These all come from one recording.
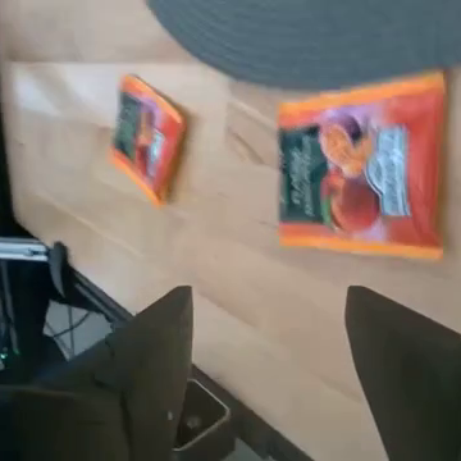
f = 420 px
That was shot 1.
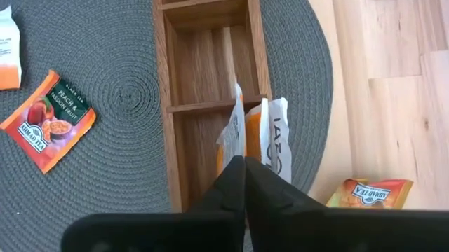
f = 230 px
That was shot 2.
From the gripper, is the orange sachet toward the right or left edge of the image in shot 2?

left

